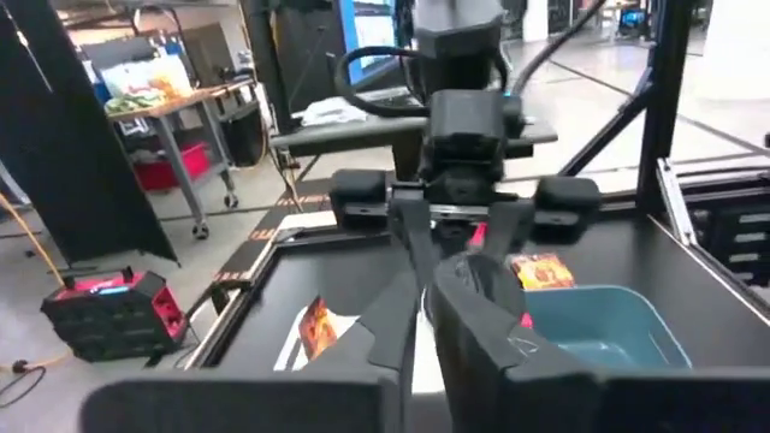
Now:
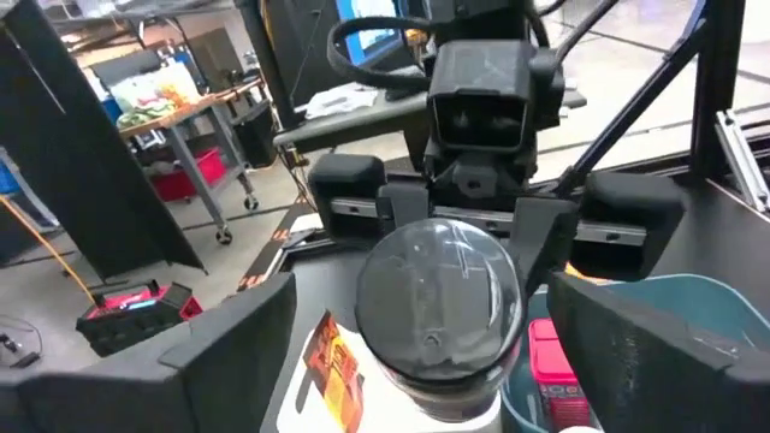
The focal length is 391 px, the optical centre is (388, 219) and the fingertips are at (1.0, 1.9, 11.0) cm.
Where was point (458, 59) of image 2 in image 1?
[452, 108]
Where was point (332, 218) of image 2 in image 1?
[345, 216]
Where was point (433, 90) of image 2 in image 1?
[434, 131]
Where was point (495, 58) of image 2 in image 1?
[478, 108]
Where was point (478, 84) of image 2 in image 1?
[467, 129]
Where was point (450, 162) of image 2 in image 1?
[440, 173]
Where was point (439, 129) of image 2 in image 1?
[434, 152]
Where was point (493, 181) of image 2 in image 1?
[475, 189]
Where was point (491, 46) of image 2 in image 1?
[477, 99]
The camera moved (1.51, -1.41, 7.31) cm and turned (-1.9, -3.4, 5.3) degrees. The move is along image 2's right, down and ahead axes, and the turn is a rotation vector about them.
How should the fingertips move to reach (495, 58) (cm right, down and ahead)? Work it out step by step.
Same point in image 1: (478, 108)
Lens distortion: small
With the camera's turn undone = (478, 108) rotated by (1.9, 3.4, -5.3) degrees = (492, 83)
Disparity in y = 83 - 58 = 25 px
Pixels from centre = 83 - 219 = -136 px
Depth = (focal length * move down - pixels from centre * move ahead) / disparity = (391 * (-1.41) - (-136) * 7.31) / 25 = (-551.31 - (-994.16)) / 25 = 442.85 / 25 = 17.7 cm
Right of the camera = (x - centre x) * depth / focal length = (495 - 388) * 17.7 / 391 = 4.8 cm
Down from the camera = (y - centre y) * depth / focal length = (58 - 219) * 17.7 / 391 = -7.3 cm
From the fingertips = (right, down, depth) - fingertips = (4.8, -7.3, 17.7) - (1.0, 1.9, 11.0) = (3.8, -9.2, 6.7) cm
Would closing now pinch that exact spot? no
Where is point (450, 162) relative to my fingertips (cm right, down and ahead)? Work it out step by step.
Same point in image 1: (440, 173)
Lens distortion: small
With the camera's turn undone = (440, 173) rotated by (1.9, 3.4, -5.3) degrees = (459, 154)
Disparity in x = 459 - 450 = 9 px, too small to triangulate
Depth ~ 21.4 cm
Right of the camera = (x - centre x) * depth / focal length = (450 - 388) * 21.4 / 391 = 3.4 cm
Down from the camera = (y - centre y) * depth / focal length = (162 - 219) * 21.4 / 391 = -3.1 cm
From the fingertips = (right, down, depth) - fingertips = (3.4, -3.1, 21.4) - (1.0, 1.9, 11.0) = (2.4, -5.0, 10.4) cm
Would closing now pinch that exact spot? no
